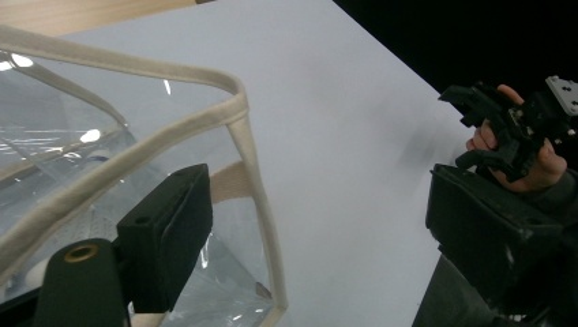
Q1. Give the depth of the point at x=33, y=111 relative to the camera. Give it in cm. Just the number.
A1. 27.7

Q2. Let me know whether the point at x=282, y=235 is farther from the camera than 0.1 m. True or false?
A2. True

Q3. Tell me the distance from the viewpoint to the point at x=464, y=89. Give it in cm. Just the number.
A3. 39.3

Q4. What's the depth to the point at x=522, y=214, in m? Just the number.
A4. 0.068

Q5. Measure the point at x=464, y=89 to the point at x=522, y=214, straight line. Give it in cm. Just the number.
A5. 38.7

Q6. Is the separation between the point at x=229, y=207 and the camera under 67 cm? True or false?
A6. True

